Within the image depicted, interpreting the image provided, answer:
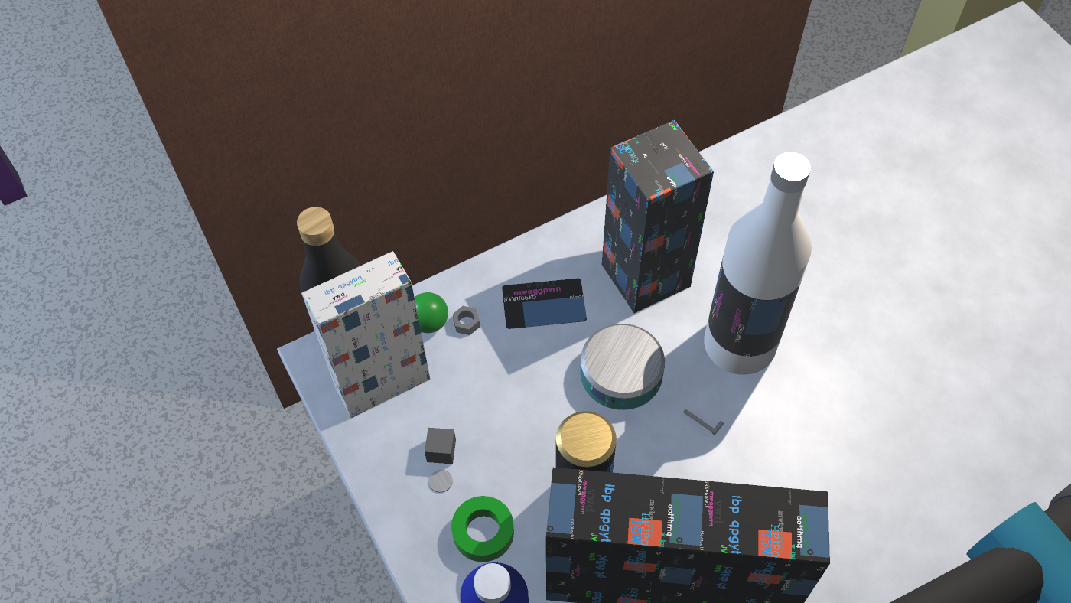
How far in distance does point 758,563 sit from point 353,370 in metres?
0.417

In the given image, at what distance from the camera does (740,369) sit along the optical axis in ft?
3.872

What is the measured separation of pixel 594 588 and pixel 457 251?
38.95 inches

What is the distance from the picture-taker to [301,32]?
1.382m

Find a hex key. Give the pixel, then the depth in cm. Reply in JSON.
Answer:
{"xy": [704, 423], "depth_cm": 115.6}

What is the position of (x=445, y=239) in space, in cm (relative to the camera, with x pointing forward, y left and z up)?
(189.2, 14.7, 10.1)

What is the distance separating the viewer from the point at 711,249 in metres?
1.268

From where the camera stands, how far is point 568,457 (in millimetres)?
1001

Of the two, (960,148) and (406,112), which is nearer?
(960,148)

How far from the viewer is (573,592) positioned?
1.042 m

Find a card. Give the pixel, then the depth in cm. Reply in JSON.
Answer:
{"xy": [544, 303], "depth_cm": 123.4}

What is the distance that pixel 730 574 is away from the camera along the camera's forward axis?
3.132 ft

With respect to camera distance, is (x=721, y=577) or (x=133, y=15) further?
(x=133, y=15)

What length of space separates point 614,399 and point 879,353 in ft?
0.942

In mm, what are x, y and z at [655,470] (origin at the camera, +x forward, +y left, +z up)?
(1135, -118, -167)

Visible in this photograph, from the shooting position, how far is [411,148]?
1661mm

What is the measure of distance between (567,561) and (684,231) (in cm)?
35.2

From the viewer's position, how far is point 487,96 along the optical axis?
1.656 meters

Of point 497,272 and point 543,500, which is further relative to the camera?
point 497,272
